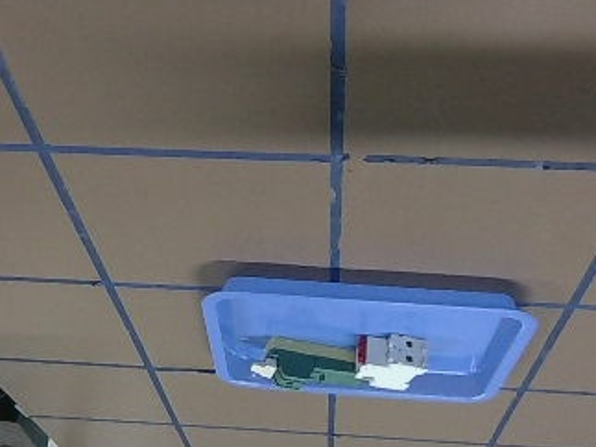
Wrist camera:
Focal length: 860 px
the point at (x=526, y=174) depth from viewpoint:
26.7 inches.
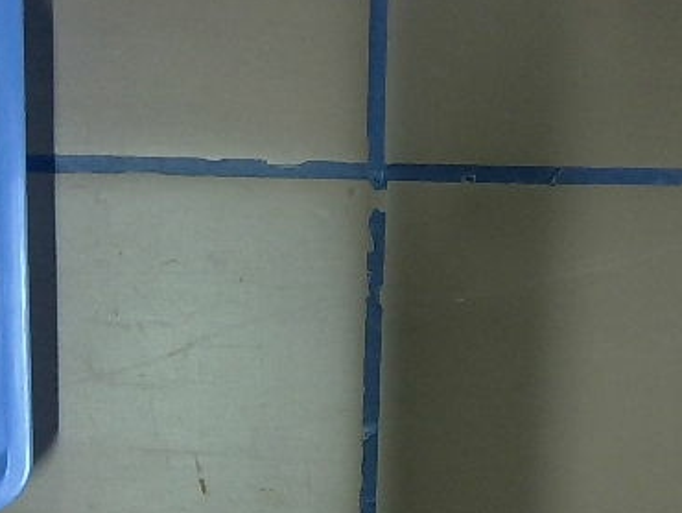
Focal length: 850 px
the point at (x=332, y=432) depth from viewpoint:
20.3 inches.
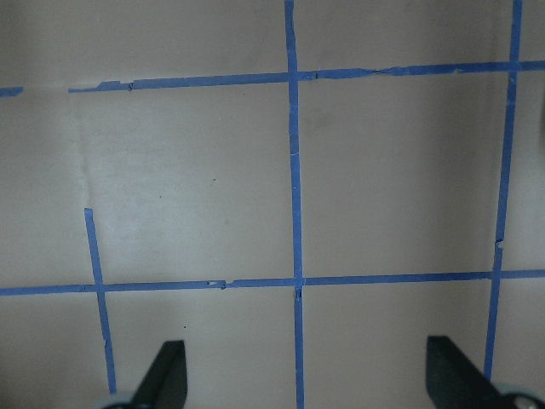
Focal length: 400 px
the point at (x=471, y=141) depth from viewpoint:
17.4 inches.
